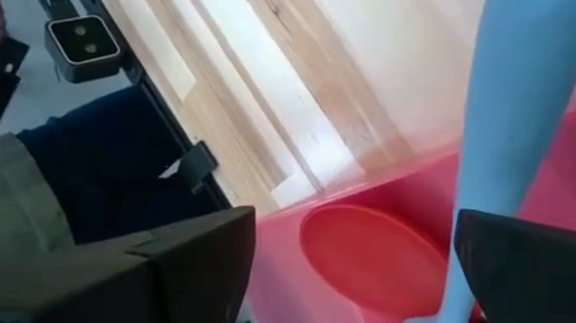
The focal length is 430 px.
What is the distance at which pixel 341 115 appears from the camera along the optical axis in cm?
24.2

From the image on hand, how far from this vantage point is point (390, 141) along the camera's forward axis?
225mm

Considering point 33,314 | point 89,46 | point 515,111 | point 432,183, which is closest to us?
point 33,314

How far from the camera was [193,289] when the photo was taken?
7.5 cm

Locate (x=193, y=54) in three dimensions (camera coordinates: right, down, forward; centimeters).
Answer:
(-6.9, -7.9, 31.8)

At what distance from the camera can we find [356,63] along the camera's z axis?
222mm

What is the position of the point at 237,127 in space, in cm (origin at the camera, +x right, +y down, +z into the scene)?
(-3.6, -2.5, 31.4)

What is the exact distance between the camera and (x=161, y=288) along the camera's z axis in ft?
0.211

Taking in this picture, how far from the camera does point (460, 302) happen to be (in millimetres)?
170

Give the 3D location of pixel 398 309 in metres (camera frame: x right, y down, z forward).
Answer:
(0.061, 0.081, 0.233)

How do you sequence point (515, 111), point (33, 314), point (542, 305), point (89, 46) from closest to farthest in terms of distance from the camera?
point (33, 314), point (542, 305), point (515, 111), point (89, 46)

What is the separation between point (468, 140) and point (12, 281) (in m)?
0.101

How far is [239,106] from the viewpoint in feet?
0.991

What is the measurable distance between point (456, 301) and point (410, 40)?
0.117 meters

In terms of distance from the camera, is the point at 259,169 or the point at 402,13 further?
the point at 259,169

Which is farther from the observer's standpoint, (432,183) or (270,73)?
(270,73)

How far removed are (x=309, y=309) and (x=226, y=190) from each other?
0.121 m

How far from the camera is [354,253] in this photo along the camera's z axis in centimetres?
24.1

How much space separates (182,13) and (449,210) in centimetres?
22.6

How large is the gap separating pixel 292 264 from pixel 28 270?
230 millimetres

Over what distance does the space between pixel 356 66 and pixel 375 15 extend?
29 mm

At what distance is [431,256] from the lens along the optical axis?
0.705ft

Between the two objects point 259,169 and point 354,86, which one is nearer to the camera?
point 354,86
